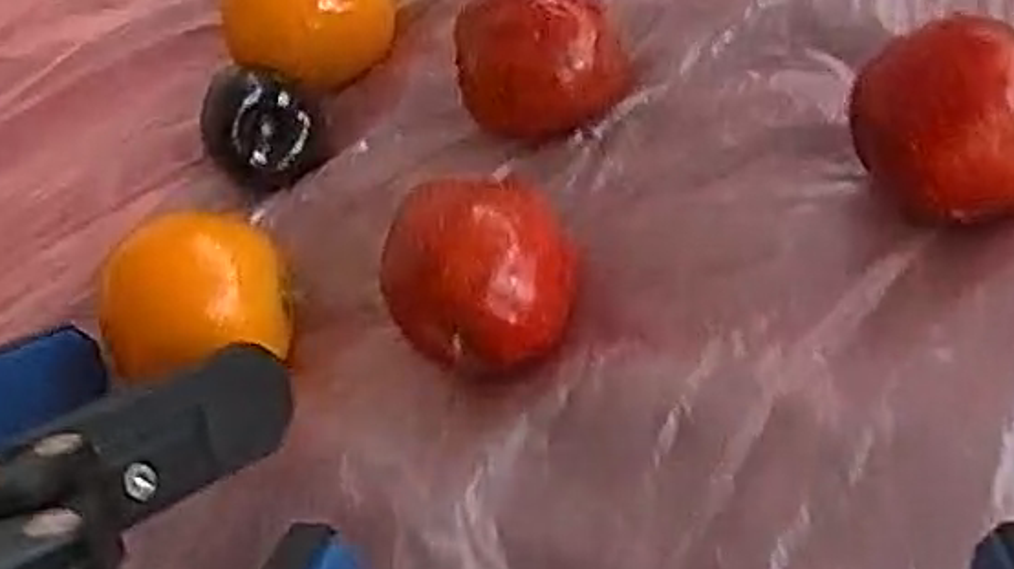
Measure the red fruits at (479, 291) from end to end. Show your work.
Actual size ≈ 3.2 cm
Opposite edges: (479, 178), (479, 379)
Size in the image = 379 - 178 = 201 px
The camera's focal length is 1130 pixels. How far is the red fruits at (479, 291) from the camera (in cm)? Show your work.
Depth = focal length · actual size / size in the image = 1130 · 3.2 / 201 = 18.0 cm
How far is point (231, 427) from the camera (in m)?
0.164
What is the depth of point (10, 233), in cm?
22.9
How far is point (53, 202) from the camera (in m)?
0.231
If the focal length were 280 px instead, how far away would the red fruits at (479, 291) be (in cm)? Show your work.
Depth = focal length · actual size / size in the image = 280 · 3.2 / 201 = 4.5 cm
